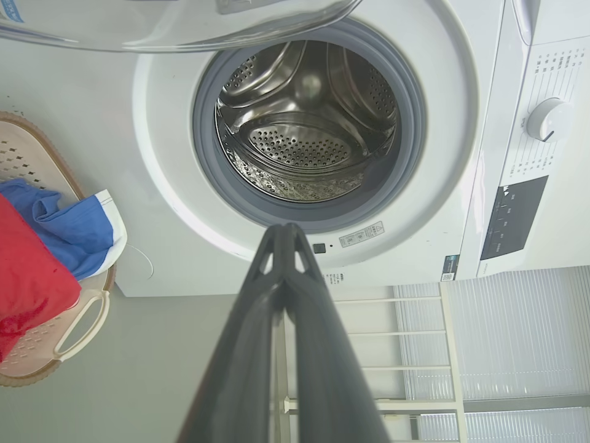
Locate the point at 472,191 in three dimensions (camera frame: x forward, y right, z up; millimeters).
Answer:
(465, 276, 47)

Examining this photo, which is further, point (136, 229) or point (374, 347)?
point (374, 347)

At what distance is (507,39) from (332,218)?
345 mm

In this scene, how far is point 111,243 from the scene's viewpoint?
0.48 metres

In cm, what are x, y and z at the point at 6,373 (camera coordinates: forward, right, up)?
(34.4, -34.0, -18.0)

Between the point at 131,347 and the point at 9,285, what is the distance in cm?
43.7

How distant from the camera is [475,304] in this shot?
1.89 meters

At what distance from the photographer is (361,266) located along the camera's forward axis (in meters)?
0.57

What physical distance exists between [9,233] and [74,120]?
0.18 m

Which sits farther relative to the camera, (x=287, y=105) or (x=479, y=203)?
(x=287, y=105)

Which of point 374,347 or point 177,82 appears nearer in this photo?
point 177,82

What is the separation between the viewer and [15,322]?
1.287ft

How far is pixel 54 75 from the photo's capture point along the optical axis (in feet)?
1.32

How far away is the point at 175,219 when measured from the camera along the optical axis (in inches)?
21.17

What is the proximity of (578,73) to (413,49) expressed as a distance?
8.67 inches

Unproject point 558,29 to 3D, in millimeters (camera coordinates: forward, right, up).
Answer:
(337, 315, 229)

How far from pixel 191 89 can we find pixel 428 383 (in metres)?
2.12

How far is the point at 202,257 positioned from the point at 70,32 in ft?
1.30

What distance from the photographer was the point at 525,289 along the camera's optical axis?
179.9cm

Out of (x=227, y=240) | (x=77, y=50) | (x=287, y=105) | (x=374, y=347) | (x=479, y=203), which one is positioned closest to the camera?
(x=77, y=50)

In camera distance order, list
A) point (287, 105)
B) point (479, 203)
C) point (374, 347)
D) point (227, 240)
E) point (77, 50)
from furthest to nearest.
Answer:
point (374, 347)
point (287, 105)
point (227, 240)
point (479, 203)
point (77, 50)

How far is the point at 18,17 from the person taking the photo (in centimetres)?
36.2

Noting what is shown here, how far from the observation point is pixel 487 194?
0.47 metres
